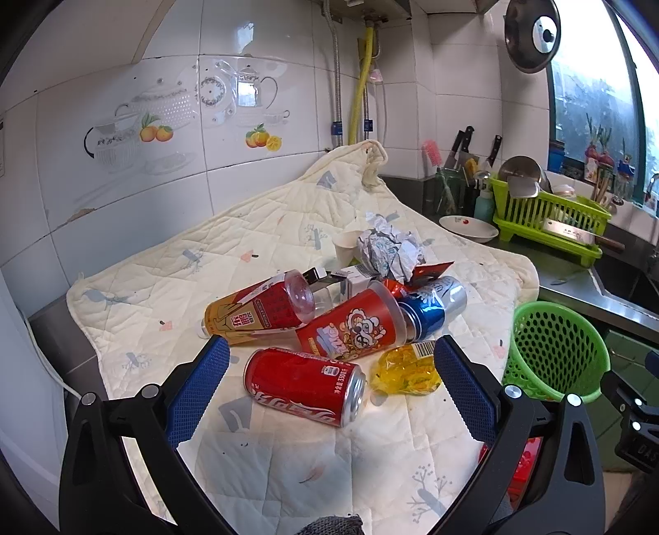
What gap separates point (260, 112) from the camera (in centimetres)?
46.9

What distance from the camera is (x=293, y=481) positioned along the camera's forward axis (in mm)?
168

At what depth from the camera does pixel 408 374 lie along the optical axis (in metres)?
0.25

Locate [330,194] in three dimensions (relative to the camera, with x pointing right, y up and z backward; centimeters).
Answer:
(-0.3, 16.6, -57.3)

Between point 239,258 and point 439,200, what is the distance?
72.7cm

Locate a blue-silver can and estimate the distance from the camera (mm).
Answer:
(433,305), 307 mm

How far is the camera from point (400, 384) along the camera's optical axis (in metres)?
0.25

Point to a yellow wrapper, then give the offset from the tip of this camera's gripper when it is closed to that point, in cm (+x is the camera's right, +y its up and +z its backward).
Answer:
(408, 368), offset (8.3, -7.6, -11.8)

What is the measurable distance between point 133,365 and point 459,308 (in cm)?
49.0

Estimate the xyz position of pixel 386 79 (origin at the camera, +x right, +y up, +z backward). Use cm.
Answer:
(19.3, 65.1, -69.8)

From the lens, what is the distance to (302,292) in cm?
29.8

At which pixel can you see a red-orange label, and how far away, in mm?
[255,311], 279 mm

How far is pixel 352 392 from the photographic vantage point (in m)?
0.20

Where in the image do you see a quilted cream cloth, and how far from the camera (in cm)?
(264, 231), 51.6 cm

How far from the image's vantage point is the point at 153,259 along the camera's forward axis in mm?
353

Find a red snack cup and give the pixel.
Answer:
[350,329]

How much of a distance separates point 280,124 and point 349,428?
598 mm

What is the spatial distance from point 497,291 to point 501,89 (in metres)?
0.83

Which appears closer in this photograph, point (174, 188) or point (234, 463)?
point (234, 463)

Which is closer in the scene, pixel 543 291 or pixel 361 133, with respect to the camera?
pixel 543 291

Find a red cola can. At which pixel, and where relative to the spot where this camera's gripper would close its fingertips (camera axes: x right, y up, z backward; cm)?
[305,385], offset (-2.3, -7.3, -8.0)

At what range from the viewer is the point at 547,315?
0.41 meters

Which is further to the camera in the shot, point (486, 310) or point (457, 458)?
point (486, 310)
